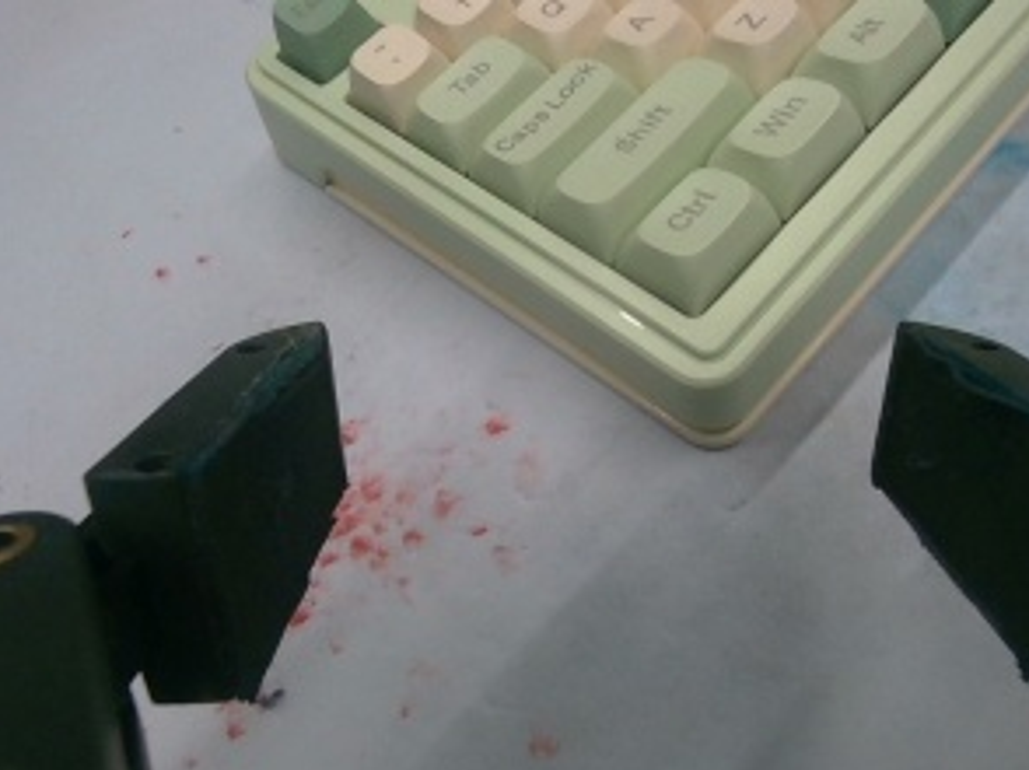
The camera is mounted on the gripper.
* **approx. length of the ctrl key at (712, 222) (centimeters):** 2
